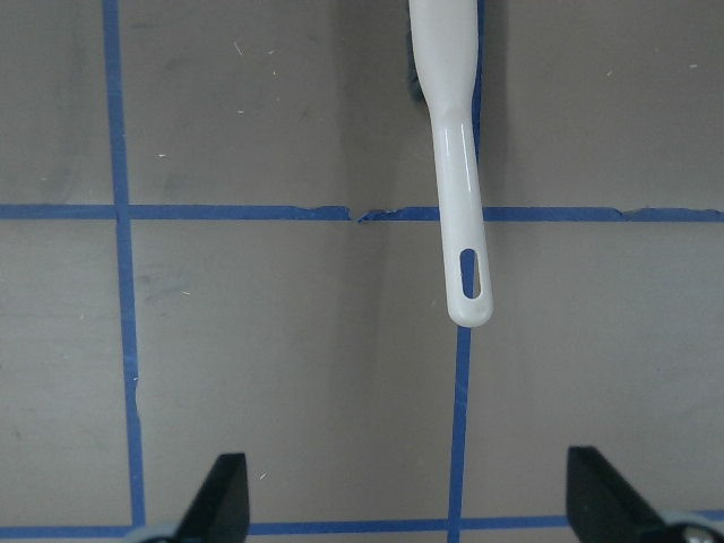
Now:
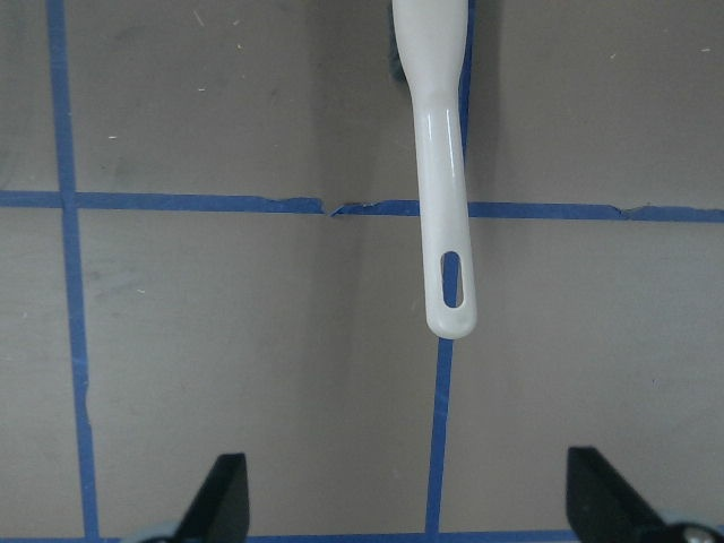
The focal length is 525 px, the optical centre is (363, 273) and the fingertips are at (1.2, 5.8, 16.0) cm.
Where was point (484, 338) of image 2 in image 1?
[500, 333]
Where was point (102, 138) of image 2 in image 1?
[152, 156]
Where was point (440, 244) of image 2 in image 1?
[459, 242]
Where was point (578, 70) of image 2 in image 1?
[578, 86]
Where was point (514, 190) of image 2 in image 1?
[523, 195]
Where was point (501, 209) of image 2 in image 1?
[512, 213]
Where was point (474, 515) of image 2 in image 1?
[494, 501]
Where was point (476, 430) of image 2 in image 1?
[494, 419]
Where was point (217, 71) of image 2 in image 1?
[254, 95]
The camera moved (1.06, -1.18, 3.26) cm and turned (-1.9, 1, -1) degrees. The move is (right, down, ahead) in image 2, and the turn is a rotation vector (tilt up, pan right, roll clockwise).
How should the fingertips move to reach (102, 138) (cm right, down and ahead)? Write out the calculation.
Same point in image 1: (152, 156)
Lens distortion: small
With the camera's turn undone = (152, 156) rotated by (1.9, -1, 1) degrees = (142, 133)
Parallax in x = 142 - 102 = 40 px
Pixels from centre = 142 - 363 = -221 px
Depth = (focal length * move right - pixels from centre * move ahead) / parallax = (525 * 1.06 - (-221) * 3.26) / 40 = (556.5 - (-720.46)) / 40 = 1276.96 / 40 = 31.9 cm
Right of the camera = (x - centre x) * depth / focal length = (102 - 363) * 31.9 / 525 = -15.9 cm
Down from the camera = (y - centre y) * depth / focal length = (138 - 273) * 31.9 / 525 = -8.2 cm
From the fingertips = (right, down, depth) - fingertips = (-15.9, -8.2, 31.9) - (1.2, 5.8, 16.0) = (-17.1, -14.0, 15.9) cm
Would the fingertips close on that exact spot? no
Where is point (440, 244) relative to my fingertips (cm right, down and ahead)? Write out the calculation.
Same point in image 1: (459, 242)
Lens distortion: small
With the camera's turn undone = (459, 242) rotated by (1.9, -1, 1) degrees = (450, 226)
Parallax in y = 226 - 244 = -18 px
Pixels from centre = 226 - 273 = -47 px
Depth = (focal length * move down - pixels from centre * move ahead) / parallax = (525 * (-1.18) - (-47) * 3.26) / (-18) = (-619.5 - (-153.22)) / (-18) = -466.28 / (-18) = 25.9 cm
Right of the camera = (x - centre x) * depth / focal length = (440 - 363) * 25.9 / 525 = 3.8 cm
Down from the camera = (y - centre y) * depth / focal length = (244 - 273) * 25.9 / 525 = -1.4 cm
From the fingertips = (right, down, depth) - fingertips = (3.8, -1.4, 25.9) - (1.2, 5.8, 16.0) = (2.6, -7.2, 9.9) cm
Would the fingertips close on that exact spot? no
